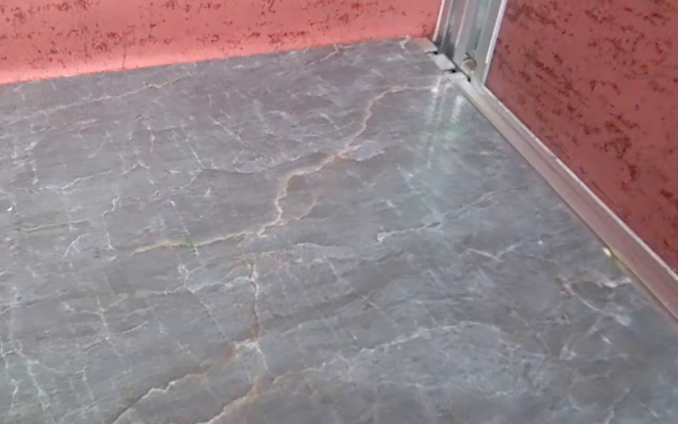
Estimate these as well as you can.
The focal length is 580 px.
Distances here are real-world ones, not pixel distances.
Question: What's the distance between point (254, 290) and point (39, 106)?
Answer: Roughly 21.2 centimeters in a straight line.

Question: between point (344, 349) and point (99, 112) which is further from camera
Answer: Point (99, 112) is deeper.

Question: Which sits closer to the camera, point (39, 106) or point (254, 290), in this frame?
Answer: It looks like point (254, 290) is nearer.

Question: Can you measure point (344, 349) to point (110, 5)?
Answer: Just about 30.6 centimeters.

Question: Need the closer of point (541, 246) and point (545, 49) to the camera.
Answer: That's point (541, 246).

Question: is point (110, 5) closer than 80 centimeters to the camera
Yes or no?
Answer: Yes.

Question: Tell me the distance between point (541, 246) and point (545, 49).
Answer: I get 19.6 centimeters.

